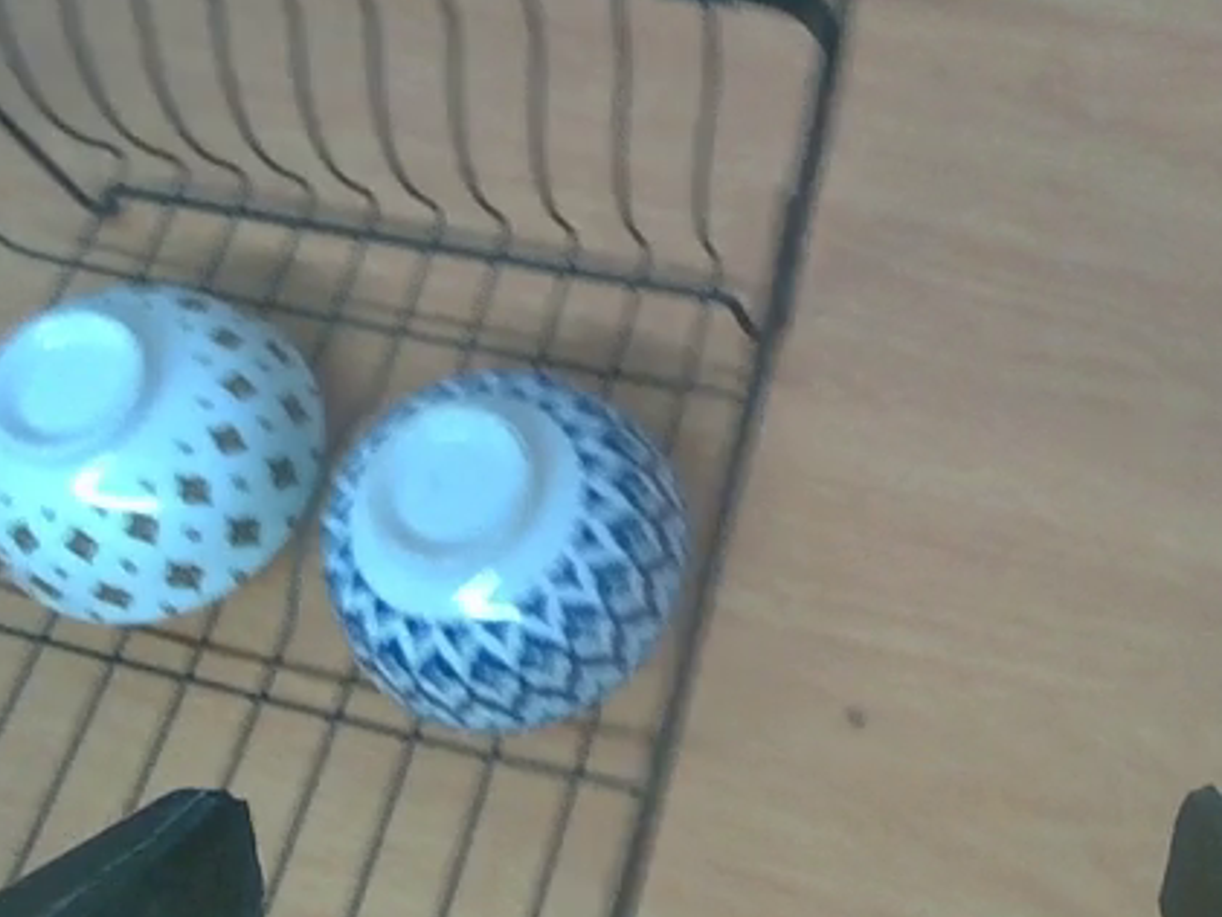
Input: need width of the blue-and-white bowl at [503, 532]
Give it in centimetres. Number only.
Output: 10.6
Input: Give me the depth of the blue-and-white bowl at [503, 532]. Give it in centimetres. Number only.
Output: 31.3
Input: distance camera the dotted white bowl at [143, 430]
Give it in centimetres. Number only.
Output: 33.6
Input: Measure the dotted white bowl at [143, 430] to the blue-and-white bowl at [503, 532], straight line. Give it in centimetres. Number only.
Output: 11.7
